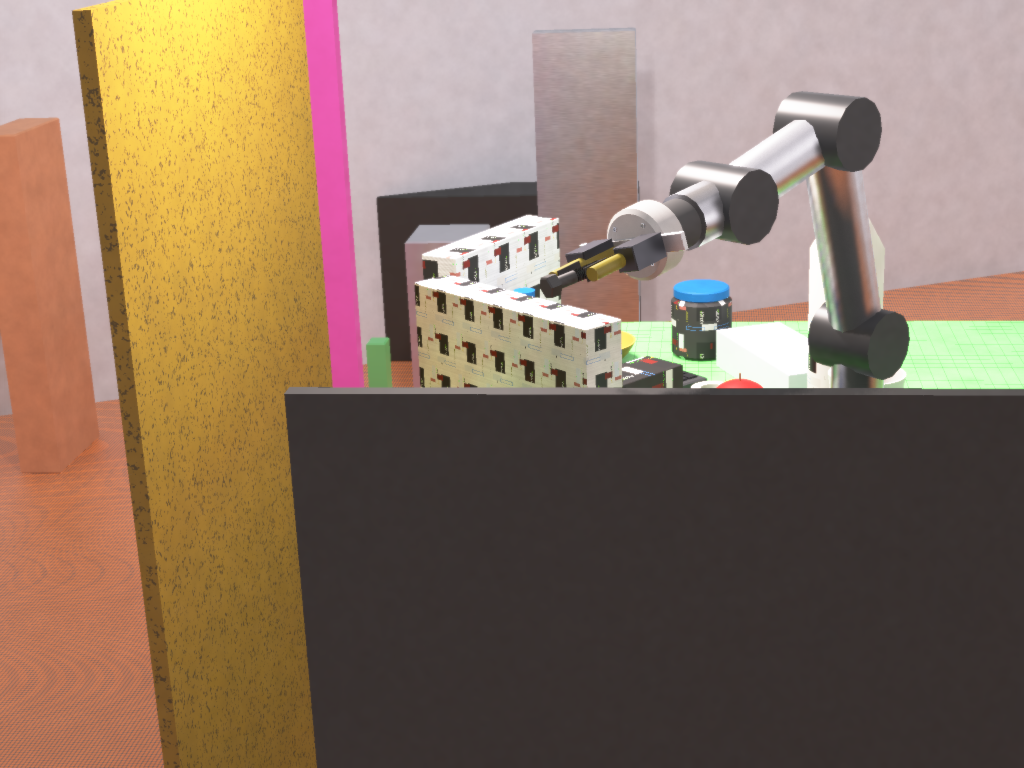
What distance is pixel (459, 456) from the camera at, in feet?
4.9 ft
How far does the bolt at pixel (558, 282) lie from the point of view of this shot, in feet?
4.5 ft
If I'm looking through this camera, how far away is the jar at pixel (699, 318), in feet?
7.4 ft
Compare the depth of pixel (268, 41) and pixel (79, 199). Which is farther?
pixel (79, 199)
